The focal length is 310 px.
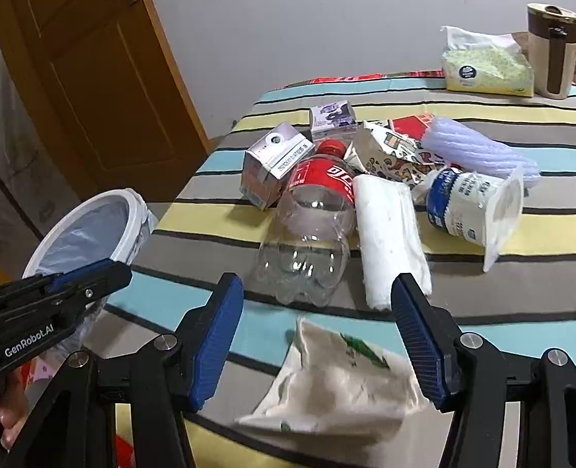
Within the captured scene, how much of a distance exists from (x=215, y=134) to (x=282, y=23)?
0.63 metres

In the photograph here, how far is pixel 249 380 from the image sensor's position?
0.614ft

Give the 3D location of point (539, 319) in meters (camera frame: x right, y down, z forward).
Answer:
(0.158, 0.061, 0.148)

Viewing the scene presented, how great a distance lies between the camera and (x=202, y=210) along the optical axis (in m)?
0.33

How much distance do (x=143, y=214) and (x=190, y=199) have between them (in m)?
0.07

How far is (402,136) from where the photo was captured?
23.7 centimetres

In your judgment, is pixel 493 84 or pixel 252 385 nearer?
pixel 252 385

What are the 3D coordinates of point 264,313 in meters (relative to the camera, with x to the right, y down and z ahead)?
(-0.017, 0.057, 0.222)

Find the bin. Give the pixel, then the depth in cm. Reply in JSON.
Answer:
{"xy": [86, 230], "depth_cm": 44.3}

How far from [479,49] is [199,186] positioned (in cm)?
43.0

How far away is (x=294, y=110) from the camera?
445mm

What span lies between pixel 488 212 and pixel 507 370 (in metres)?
0.13

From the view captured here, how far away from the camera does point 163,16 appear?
3.408 ft

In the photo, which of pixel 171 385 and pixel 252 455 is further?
pixel 252 455

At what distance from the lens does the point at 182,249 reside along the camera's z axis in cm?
29.6

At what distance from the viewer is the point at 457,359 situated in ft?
0.23

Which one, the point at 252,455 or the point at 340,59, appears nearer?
the point at 252,455

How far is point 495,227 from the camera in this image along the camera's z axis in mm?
172
